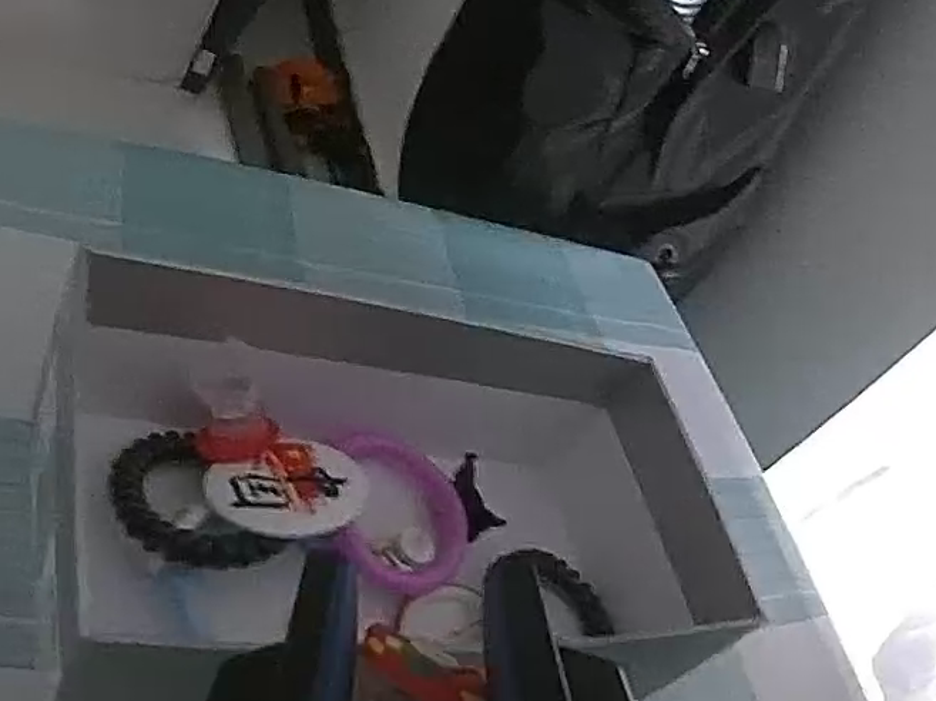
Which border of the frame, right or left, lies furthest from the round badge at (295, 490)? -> right
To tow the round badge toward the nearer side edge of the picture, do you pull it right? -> no
